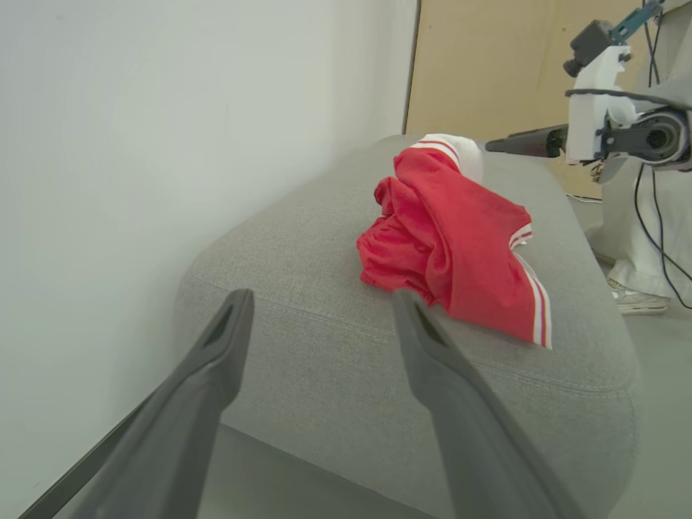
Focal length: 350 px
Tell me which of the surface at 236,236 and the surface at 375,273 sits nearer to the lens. surface at 375,273
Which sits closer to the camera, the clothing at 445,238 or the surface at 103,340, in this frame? clothing at 445,238
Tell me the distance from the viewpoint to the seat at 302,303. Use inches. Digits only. 14.5
